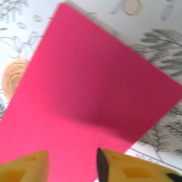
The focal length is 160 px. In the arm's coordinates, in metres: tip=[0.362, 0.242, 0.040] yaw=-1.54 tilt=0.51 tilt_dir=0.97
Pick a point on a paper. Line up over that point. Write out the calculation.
Paper: pixel (79, 100)
Where the gripper would land: (89, 139)
Gap right in the picture ≈ -0.006 m
Gap up in the picture ≈ 0.028 m
Picture right, in the arm's axes = (cos(yaw), sin(yaw)) = (cos(-1.54), sin(-1.54)) = (0.031, -1.000)
Picture up, in the arm's axes = (-sin(yaw), cos(yaw)) = (1.000, 0.031)
Move = gap right × picture right + gap up × picture up = -0.006 × (0.031, -1.000) + 0.028 × (1.000, 0.031) = (0.028, 0.007) m
Goal = tip + move = (0.362, 0.242) + (0.028, 0.007) = (0.390, 0.249) m
Length of the move = √(0.028² + 0.007²) = 0.029 m
Lined up already (within 0.02 m)? 0.029 ≥ 0.02, so no
